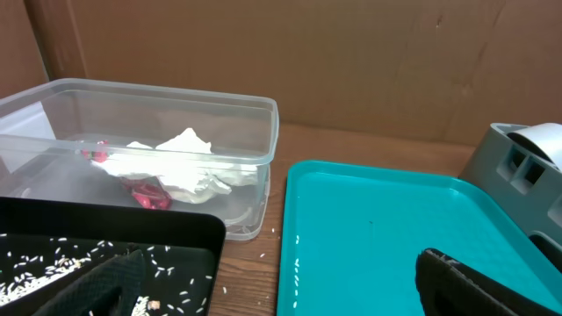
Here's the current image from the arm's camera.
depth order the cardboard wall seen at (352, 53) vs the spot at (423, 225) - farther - The cardboard wall seen at (352, 53).
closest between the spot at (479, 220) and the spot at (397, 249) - The spot at (397, 249).
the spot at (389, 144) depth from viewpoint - 23.1 in.
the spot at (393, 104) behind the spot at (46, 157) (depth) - 12.5 in.
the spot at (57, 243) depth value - 11.2 in.
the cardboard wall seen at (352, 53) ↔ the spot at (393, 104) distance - 5.4 in.
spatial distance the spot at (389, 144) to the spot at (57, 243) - 21.7 in.
